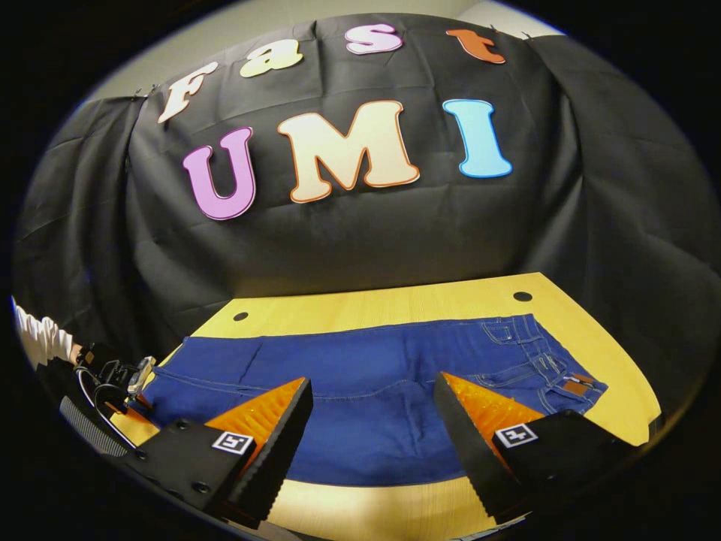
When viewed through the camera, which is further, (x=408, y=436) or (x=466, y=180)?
(x=466, y=180)

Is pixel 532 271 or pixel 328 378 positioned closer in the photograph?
pixel 328 378

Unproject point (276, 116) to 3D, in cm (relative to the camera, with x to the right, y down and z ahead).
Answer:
(-24.7, -52.8, 57.2)

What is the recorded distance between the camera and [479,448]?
6.4cm

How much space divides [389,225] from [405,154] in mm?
234

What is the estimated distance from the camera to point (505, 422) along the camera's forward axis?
0.07 meters

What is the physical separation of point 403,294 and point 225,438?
682 mm

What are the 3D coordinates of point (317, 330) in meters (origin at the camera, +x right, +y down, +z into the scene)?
(-0.106, 0.166, 0.585)

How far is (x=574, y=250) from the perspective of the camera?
64.4 cm

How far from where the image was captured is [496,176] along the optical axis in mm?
595

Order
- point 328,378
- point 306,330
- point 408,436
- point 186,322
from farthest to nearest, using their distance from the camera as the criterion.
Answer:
point 186,322
point 306,330
point 328,378
point 408,436

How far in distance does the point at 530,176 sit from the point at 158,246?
1.34 m

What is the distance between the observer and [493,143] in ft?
1.82

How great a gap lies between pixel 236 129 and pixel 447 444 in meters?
0.98

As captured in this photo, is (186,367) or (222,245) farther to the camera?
(222,245)

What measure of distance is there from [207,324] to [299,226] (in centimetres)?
47.3

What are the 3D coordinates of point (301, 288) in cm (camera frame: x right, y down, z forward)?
(-19.3, 6.2, 79.4)

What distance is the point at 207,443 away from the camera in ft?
0.18

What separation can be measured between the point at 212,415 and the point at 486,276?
849mm

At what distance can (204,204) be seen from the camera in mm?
674

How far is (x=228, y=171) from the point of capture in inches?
25.01

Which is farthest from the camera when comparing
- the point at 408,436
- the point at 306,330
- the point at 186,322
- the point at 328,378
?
the point at 186,322

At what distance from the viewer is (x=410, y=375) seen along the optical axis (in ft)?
1.25
